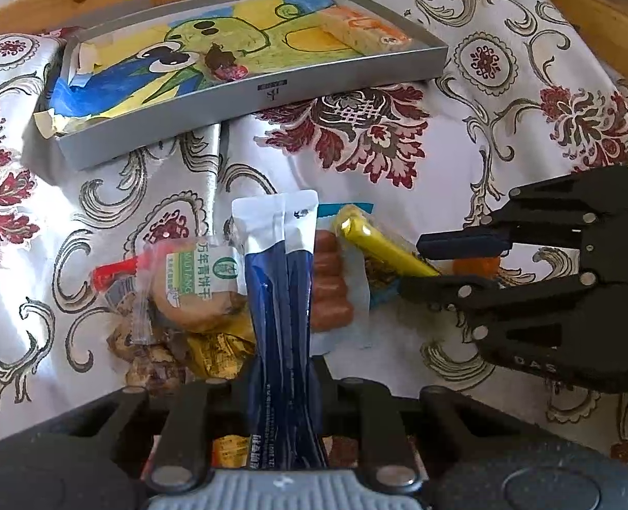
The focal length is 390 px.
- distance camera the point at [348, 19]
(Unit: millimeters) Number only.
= 343
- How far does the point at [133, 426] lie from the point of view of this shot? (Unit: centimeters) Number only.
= 7.3
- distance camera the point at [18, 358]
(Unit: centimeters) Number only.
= 17.4
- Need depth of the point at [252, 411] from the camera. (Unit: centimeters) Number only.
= 9.2
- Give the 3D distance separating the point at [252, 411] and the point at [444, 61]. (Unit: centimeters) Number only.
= 35.3
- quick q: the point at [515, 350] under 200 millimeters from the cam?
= Yep
